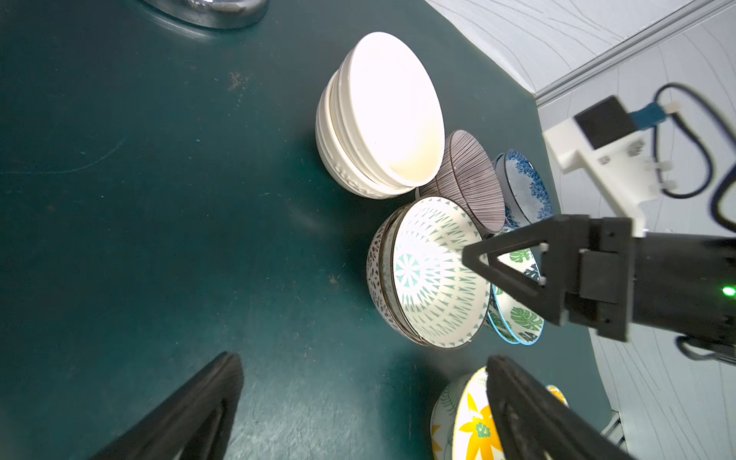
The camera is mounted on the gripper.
[INFO] the matching bowl near x=372, y=275 distance (gripper tips): 11 cm.
[INFO] fingertip advance needed to reach the blue-and-white bowl near x=524, y=186: 29 cm.
[INFO] fingertip-to-blue-and-white bowl near x=524, y=186 lateral offset: 23 cm right.
